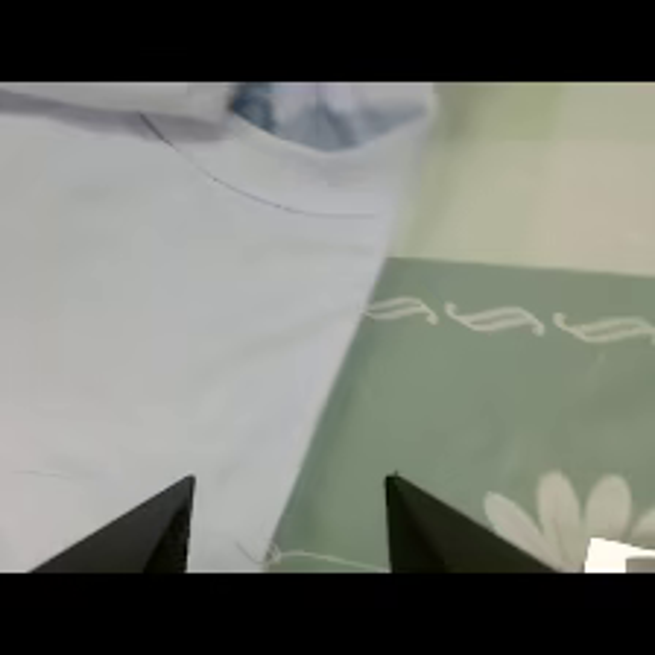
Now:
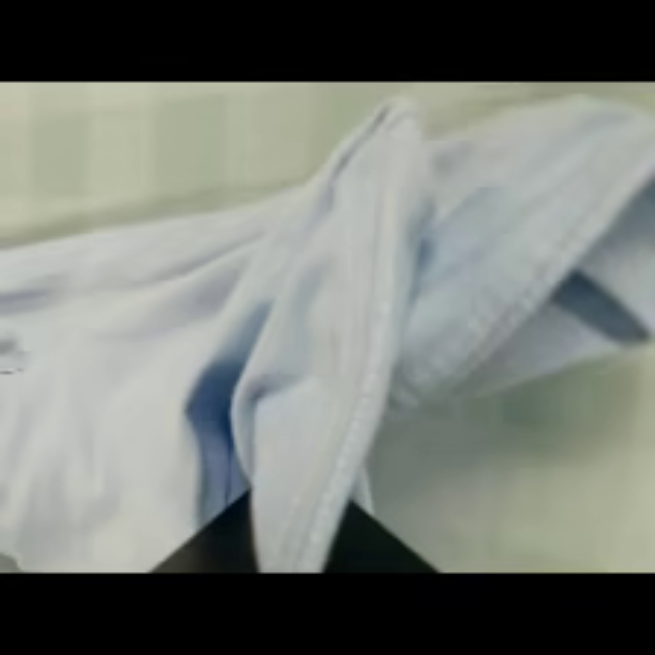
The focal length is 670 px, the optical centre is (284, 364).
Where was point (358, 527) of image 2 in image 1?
on the gripper
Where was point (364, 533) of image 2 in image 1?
on the gripper
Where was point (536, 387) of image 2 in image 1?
out of view
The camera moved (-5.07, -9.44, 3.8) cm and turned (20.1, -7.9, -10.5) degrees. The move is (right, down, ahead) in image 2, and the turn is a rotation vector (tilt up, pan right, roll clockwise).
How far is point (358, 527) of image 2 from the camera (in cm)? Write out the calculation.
Match in image 1: it moves with the camera, so can't triangulate
Depth ~ 15.5 cm
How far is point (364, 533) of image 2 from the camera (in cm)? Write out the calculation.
Match in image 1: it moves with the camera, so can't triangulate
Depth ~ 15.2 cm
